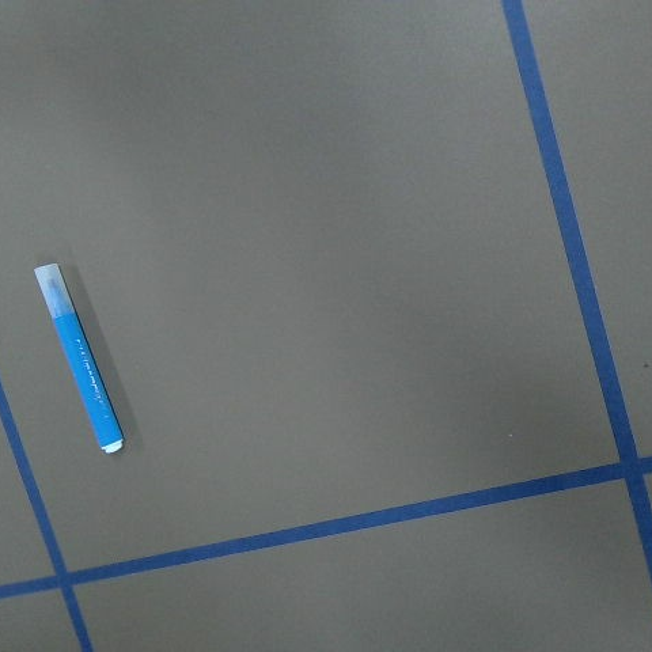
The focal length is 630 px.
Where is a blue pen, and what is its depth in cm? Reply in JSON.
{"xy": [106, 428], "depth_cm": 42.3}
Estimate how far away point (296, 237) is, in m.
0.390
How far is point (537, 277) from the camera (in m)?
0.362
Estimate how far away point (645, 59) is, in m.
0.336
